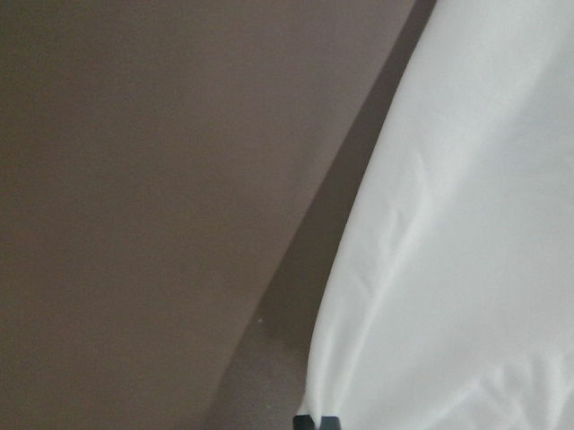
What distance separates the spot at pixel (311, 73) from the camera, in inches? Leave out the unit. 7.6
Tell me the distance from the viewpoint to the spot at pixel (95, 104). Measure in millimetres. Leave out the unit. 183
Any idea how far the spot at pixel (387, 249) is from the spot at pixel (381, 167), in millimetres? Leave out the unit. 39
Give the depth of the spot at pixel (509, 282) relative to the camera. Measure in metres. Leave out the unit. 0.208
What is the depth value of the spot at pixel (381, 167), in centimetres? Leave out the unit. 19.6
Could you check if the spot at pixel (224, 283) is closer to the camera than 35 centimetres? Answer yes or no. Yes
